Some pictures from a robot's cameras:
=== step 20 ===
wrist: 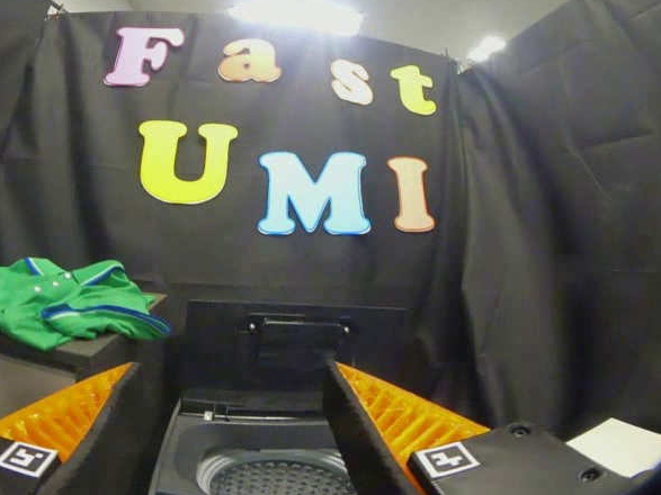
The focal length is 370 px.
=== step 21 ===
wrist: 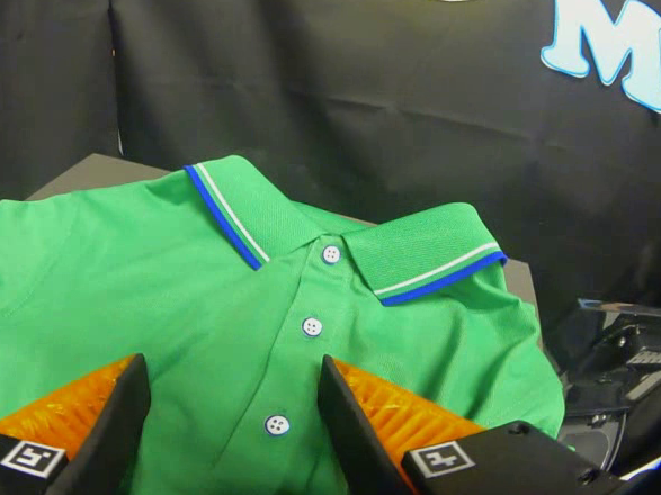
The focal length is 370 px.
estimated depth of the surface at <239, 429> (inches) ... 4.4
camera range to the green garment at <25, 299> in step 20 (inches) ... 10.4
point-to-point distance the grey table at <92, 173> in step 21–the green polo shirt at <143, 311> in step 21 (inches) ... 7.1
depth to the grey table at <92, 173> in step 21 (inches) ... 9.9
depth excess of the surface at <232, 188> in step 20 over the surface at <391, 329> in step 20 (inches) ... 19.8
